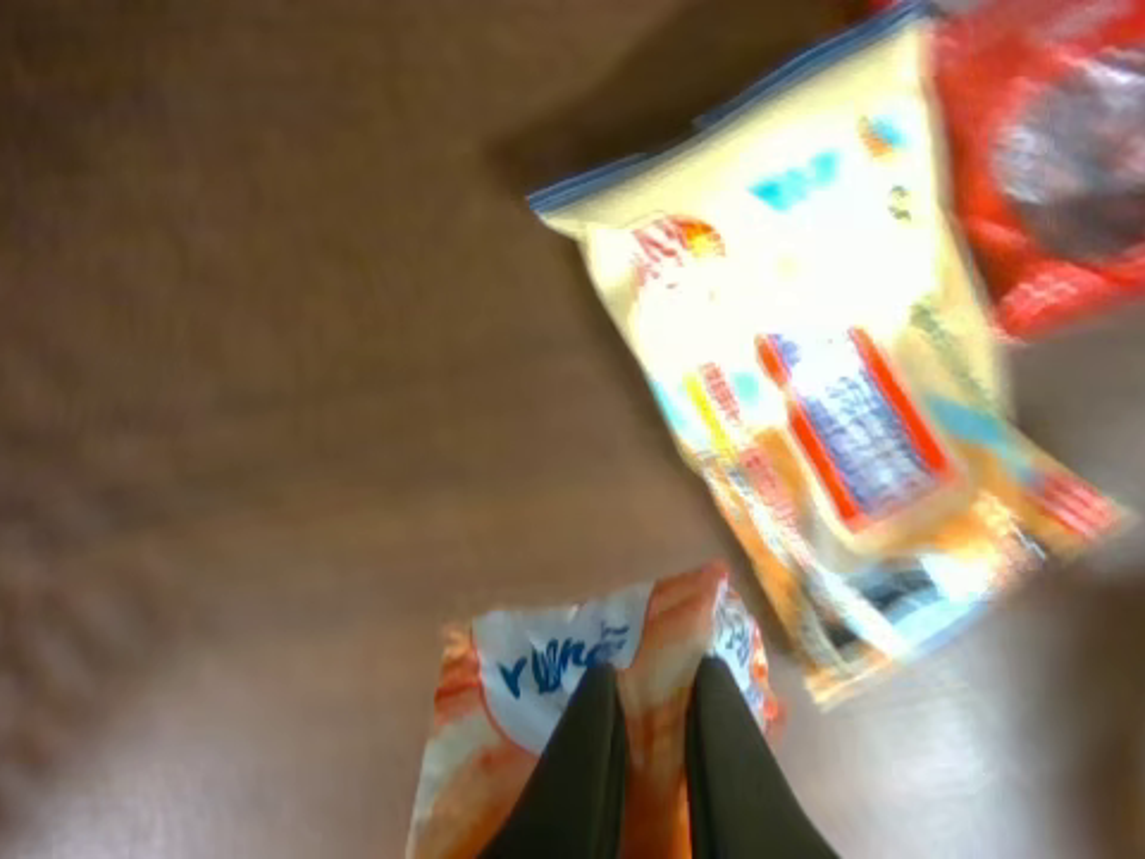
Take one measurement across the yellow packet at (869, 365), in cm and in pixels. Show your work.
Physical size ≈ 18.2 cm
Endpoints: (724, 108), (997, 590)
Size in the image = √((997 − 724)² + (590 − 108)²) = 554 px
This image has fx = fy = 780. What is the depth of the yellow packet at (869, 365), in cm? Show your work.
Distance = focal length × physical size / size in the image = 780 × 18.2 / 554 = 25.6 cm
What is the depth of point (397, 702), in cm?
29.7
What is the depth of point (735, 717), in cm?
7.7
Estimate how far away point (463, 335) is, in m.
0.274
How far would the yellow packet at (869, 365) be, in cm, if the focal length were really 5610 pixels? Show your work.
Distance = focal length × physical size / size in the image = 5610 × 18.2 / 554 = 184.3 cm
